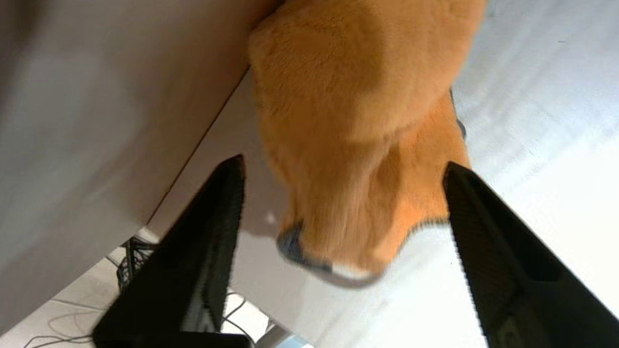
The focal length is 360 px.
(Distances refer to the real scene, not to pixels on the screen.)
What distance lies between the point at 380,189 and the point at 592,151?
14.0cm

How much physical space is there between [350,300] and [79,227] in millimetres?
177

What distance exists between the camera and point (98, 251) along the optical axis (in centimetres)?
20.4

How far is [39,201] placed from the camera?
12.0 centimetres

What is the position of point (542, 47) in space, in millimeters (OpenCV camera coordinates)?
(124, -67, 191)

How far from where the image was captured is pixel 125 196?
0.606ft

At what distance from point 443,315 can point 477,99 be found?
15.1 cm

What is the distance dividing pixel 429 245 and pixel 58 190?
0.670 feet

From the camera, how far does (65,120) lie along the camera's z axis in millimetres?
105

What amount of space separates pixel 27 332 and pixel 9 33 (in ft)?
5.16

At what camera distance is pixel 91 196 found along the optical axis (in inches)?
5.98

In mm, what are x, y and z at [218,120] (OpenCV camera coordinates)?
(-57, -33, 226)

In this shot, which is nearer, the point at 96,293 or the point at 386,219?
the point at 386,219

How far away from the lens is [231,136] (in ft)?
0.75

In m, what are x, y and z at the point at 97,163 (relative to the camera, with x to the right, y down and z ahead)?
(-0.080, -0.004, 0.136)

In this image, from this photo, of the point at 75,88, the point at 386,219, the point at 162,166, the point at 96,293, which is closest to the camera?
the point at 75,88

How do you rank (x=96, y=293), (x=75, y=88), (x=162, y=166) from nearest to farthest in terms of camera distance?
(x=75, y=88) < (x=162, y=166) < (x=96, y=293)

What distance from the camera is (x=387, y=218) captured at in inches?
6.37

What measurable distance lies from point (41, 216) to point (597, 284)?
307 mm

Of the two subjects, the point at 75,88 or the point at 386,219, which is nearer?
the point at 75,88

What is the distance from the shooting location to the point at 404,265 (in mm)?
242

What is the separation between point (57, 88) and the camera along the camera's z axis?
0.308 ft

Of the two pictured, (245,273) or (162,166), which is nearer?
(162,166)
